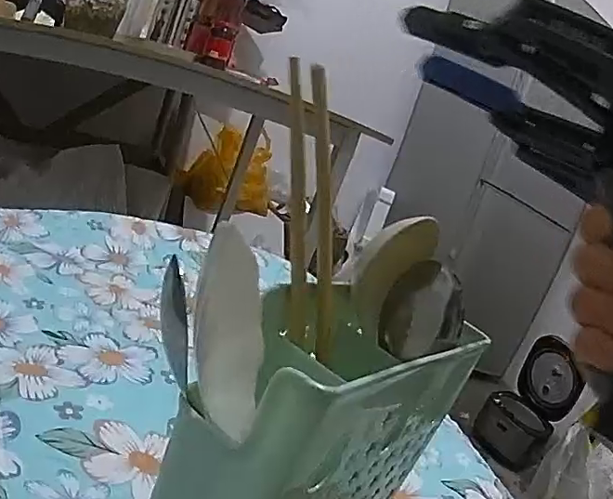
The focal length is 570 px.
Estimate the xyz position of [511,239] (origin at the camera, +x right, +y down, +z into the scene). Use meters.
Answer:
(0.833, -0.081, 2.225)

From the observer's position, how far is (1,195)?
1.16 m

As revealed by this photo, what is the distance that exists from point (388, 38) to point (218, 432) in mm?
2507

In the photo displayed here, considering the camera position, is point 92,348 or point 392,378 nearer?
point 392,378

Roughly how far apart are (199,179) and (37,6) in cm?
87.9

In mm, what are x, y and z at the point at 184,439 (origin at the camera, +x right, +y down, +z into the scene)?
(-44, 70, 200)

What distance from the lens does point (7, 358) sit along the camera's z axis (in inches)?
13.26

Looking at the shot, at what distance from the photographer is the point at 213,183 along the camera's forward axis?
1904 mm

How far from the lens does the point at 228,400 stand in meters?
0.18

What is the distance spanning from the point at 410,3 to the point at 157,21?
1.53m

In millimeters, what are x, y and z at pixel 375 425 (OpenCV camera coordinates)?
(29, 67, 219)

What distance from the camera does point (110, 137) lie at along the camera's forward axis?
184.2 centimetres

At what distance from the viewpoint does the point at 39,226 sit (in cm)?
55.4

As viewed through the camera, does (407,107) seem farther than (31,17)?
Yes

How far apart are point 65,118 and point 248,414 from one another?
1.77 metres

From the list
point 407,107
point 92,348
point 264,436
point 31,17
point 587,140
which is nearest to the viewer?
point 264,436

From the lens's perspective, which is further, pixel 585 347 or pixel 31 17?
pixel 31 17

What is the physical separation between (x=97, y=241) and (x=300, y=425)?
0.46 metres

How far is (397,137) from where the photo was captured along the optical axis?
2625 mm

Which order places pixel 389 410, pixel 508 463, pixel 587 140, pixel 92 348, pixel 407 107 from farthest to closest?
pixel 407 107
pixel 508 463
pixel 92 348
pixel 587 140
pixel 389 410

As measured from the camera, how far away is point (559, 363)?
73.05 inches

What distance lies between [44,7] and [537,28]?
126.3cm

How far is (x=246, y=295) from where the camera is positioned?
6.73 inches
